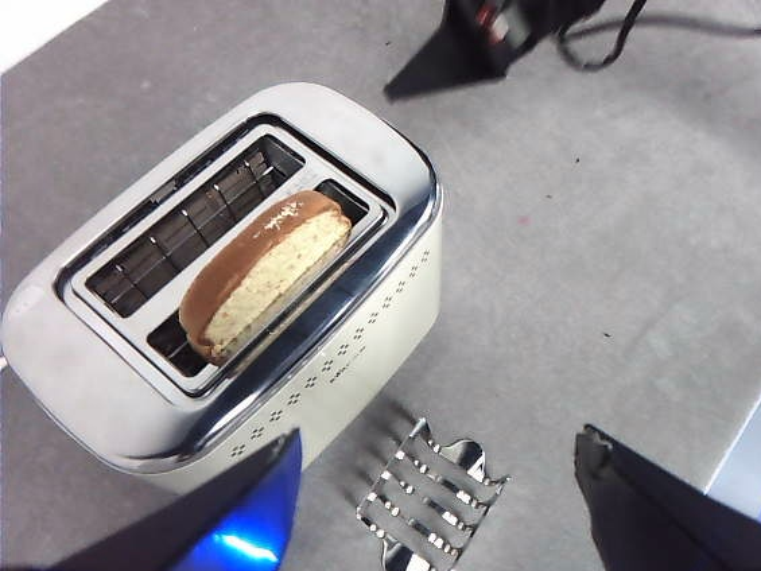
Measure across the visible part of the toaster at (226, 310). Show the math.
True size: about 24.9 cm
Opposite edges: (88, 449), (401, 136)
Size in the image = sqrt((401 - 88)^2 + (449 - 136)^2) = 443 px
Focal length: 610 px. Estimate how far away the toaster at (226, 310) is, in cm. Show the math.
Depth = focal length * true size / size in the image = 610 * 24.9 / 443 = 34.3 cm
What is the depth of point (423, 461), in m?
0.480
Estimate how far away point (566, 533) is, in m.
0.461
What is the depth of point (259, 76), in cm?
64.3
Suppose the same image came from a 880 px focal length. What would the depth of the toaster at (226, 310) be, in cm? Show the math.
Depth = focal length * true size / size in the image = 880 * 24.9 / 443 = 49.5 cm
